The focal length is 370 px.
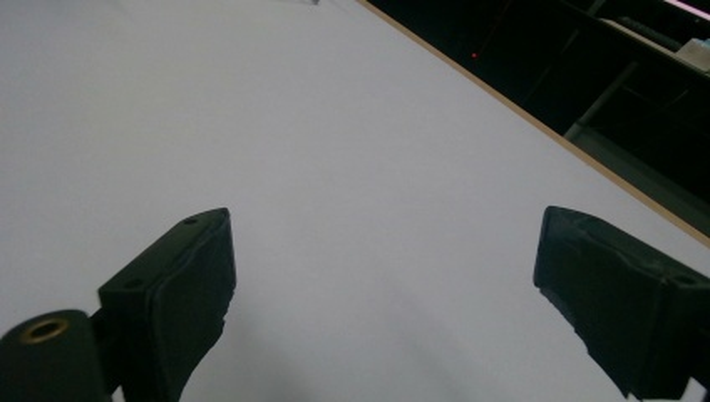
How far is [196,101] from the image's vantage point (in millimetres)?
233

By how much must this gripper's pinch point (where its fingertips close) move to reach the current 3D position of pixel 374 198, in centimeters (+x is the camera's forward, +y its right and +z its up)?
(11.3, 0.3, 0.8)

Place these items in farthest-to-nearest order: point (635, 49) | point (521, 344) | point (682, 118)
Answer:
point (682, 118) > point (635, 49) > point (521, 344)

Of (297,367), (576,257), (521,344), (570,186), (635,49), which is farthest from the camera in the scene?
(635,49)

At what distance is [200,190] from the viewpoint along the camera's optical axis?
0.598 feet

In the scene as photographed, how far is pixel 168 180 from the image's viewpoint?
0.18 m

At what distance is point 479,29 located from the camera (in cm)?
191.8

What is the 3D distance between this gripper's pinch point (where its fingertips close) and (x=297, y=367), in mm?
69

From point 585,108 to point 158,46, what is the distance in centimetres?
168.4

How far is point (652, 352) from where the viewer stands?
0.06 metres

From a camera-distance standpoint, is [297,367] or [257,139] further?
[257,139]

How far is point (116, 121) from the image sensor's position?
0.643 ft

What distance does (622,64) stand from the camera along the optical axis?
1383 mm

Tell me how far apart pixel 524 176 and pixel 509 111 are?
0.14m

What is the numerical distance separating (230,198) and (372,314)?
91 mm

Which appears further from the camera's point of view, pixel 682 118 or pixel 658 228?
pixel 682 118

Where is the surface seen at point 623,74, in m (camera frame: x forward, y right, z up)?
(1.366, 1.019, 0.479)

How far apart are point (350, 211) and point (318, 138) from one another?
2.71 inches

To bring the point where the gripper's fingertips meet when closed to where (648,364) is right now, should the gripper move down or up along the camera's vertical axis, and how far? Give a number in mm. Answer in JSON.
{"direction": "down", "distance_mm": 22}

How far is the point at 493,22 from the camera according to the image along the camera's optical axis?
73.59 inches

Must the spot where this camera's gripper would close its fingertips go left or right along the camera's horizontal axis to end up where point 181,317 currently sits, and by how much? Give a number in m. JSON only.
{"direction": "left", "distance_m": 0.041}

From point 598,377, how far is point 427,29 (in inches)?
62.60

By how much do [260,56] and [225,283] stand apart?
0.27m

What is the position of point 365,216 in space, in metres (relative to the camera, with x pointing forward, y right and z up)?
(0.211, 0.007, -0.009)

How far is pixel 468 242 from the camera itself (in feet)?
0.75

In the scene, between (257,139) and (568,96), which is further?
(568,96)

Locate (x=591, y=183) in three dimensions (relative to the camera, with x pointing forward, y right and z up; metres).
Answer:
(0.364, 0.239, 0.018)
